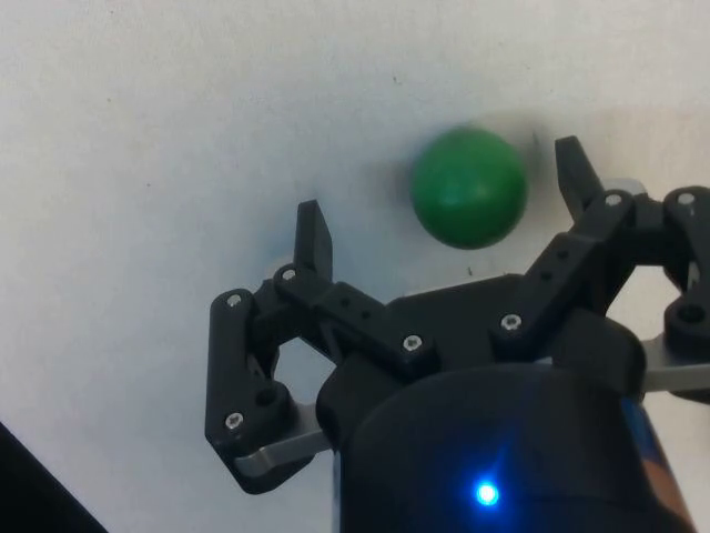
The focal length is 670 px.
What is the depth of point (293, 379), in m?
0.36
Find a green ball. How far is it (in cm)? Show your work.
Location: (469, 185)
Endpoints: (469, 128), (469, 248)
Size in pixels = 248 - 128 = 120 px
Real size: about 4.3 cm
Distance = focal length * real size / size in pixels = 670 * 4.3 / 120 = 24.0 cm
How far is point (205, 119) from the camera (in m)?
0.26
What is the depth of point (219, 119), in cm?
26.3
